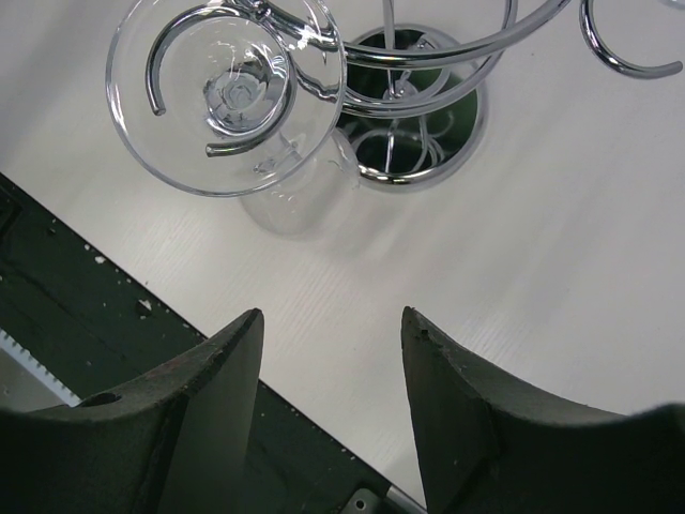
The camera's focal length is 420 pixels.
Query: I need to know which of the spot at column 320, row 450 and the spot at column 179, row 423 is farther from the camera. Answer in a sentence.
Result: That would be the spot at column 320, row 450.
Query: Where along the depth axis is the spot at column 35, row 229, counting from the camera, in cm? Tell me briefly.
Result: 40.3 cm from the camera.
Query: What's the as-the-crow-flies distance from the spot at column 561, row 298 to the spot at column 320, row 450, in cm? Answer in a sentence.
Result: They're about 24.2 cm apart.
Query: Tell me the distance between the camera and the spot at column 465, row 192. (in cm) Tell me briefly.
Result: Estimated at 36.5 cm.
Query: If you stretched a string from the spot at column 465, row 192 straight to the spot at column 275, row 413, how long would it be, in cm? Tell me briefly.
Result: Estimated: 25.5 cm.
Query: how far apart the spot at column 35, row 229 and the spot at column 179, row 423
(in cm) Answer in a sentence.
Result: The distance is about 43.3 cm.
